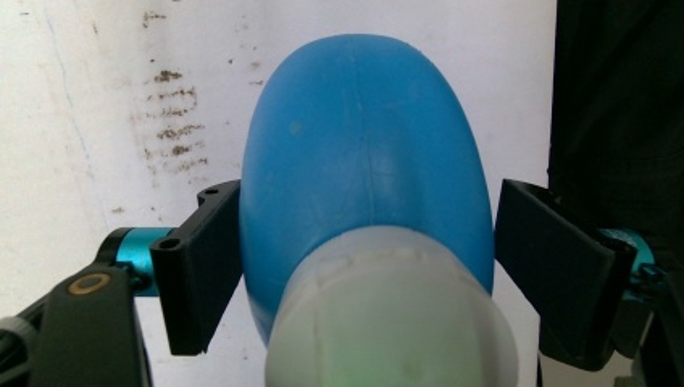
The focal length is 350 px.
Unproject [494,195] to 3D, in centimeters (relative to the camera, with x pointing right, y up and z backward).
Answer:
(10.3, -0.2, -23.7)

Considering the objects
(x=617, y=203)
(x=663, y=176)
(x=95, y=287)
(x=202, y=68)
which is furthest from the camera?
(x=617, y=203)

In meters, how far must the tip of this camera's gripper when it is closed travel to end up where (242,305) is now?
0.175

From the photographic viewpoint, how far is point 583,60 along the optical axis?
0.818 ft

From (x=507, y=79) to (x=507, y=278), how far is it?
0.137 m

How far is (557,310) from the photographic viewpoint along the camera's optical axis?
0.260 ft

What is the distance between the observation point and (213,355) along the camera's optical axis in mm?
260

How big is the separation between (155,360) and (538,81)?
330 mm

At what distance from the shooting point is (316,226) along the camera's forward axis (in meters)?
0.074

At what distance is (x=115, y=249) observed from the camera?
0.076 meters

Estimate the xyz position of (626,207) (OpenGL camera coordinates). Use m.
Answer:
(0.214, -0.010, -0.261)

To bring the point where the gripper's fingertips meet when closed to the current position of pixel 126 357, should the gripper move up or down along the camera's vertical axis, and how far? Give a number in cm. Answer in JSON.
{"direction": "down", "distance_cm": 1.6}

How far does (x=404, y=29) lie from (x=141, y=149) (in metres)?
0.181

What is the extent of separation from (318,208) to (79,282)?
0.047 metres

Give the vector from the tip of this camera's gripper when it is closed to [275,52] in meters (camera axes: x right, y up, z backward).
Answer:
(-0.050, 0.093, -0.098)

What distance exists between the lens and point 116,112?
0.218 metres

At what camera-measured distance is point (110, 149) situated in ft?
0.731

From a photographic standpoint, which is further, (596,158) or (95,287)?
(596,158)

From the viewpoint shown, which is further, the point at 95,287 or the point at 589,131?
the point at 589,131

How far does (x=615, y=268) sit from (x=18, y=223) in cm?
31.7

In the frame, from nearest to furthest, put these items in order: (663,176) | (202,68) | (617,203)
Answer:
(202,68)
(663,176)
(617,203)

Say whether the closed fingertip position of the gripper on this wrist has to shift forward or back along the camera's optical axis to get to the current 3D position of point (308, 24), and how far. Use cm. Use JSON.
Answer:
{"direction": "forward", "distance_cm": 9.5}

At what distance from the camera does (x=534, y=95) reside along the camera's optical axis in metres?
0.222

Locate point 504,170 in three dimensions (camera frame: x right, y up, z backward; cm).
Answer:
(10.8, 1.6, -23.3)

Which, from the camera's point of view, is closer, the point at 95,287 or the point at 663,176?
the point at 95,287

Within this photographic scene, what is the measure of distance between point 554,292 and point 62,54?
0.275 m

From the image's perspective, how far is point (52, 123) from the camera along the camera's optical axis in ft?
0.717
